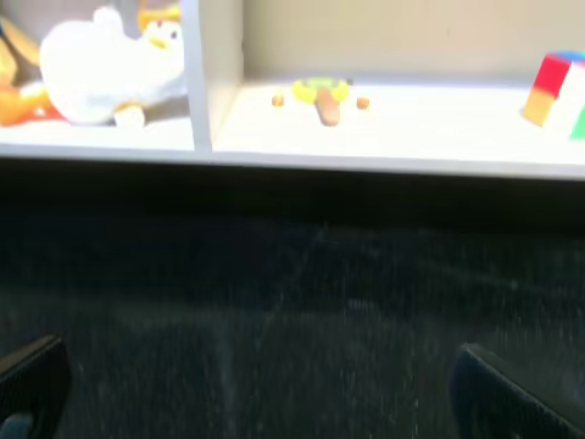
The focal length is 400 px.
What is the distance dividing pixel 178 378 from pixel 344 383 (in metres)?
0.10

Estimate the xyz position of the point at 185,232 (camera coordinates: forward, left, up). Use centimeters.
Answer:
(34.5, 9.4, -1.1)

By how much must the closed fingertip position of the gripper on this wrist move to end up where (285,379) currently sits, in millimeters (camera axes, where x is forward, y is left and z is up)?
(136, -4, -63)

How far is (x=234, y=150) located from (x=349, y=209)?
13.9 cm

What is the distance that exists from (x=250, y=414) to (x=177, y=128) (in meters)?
0.21

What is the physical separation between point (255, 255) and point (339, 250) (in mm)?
69

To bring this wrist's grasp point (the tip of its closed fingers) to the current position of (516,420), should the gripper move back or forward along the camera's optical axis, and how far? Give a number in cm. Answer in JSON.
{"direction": "back", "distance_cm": 2.1}

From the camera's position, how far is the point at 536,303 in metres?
0.29

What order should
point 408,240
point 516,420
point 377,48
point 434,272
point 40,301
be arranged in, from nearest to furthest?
1. point 516,420
2. point 40,301
3. point 434,272
4. point 408,240
5. point 377,48

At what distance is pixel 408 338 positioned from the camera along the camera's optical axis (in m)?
0.26

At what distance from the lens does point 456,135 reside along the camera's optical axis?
31.4cm

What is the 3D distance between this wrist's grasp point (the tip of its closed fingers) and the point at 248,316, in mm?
178

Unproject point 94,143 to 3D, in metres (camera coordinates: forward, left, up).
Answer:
(0.292, 0.151, 0.058)

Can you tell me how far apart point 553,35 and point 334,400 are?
41.7 centimetres

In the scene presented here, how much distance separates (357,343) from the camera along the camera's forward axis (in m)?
0.26

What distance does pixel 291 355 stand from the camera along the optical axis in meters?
0.25

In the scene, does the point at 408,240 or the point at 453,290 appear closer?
the point at 453,290

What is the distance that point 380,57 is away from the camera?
432mm

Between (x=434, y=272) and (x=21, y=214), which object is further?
(x=21, y=214)

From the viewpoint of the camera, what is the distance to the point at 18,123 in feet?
1.02

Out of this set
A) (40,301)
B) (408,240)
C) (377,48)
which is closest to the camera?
(40,301)

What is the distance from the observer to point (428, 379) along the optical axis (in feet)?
0.79

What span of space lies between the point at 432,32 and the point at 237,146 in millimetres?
261

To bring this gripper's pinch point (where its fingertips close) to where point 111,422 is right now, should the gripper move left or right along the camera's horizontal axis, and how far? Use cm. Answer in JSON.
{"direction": "left", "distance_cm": 9.0}

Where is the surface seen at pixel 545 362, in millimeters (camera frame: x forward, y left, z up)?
(254, -153, -87)

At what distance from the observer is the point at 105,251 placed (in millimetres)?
321

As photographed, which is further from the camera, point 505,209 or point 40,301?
point 505,209
